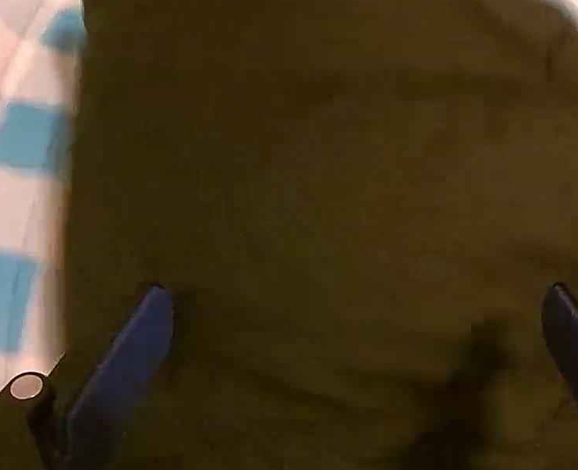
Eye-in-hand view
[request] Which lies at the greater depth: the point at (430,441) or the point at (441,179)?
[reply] point at (441,179)
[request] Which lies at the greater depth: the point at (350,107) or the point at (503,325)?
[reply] point at (350,107)
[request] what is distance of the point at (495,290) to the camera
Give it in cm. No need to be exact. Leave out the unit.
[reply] 14
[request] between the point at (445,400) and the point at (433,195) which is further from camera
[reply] point at (433,195)
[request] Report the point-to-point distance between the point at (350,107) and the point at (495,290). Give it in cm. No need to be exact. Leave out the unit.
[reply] 8
